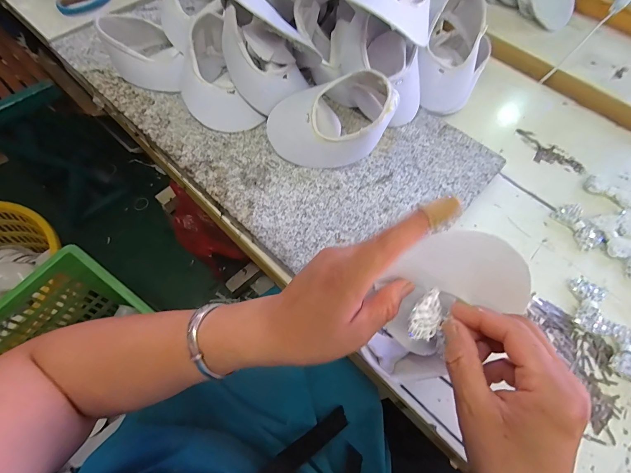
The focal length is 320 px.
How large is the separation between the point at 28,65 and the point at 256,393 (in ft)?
3.506

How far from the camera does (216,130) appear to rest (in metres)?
0.412

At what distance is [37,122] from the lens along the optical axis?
1.045 meters

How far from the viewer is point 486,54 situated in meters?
0.476

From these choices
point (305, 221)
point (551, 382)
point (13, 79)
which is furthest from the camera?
point (13, 79)

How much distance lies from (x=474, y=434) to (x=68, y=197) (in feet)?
4.423

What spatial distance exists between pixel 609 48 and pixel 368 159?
49.8cm

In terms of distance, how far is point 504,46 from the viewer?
0.530 m

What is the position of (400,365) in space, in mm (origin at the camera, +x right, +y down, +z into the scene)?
(77, 117, 293)

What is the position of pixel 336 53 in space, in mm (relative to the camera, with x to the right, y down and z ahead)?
(28, -242, 426)

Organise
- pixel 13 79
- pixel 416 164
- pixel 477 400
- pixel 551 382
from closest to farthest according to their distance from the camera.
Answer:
pixel 551 382 → pixel 477 400 → pixel 416 164 → pixel 13 79

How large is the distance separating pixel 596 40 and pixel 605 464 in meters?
0.631

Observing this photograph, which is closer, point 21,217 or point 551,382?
point 551,382

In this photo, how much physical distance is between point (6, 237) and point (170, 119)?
95.7 centimetres

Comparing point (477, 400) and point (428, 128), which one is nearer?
point (477, 400)

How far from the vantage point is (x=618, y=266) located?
1.218 feet

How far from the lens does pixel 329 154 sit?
37.7cm

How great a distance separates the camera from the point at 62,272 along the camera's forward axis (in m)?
0.738

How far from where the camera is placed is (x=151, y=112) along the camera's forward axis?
0.422 m

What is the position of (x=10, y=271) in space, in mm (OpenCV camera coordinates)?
(-837, 97, 888)

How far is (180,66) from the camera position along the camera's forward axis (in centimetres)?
43.1

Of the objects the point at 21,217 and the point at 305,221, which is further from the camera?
the point at 21,217

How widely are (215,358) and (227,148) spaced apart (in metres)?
0.262
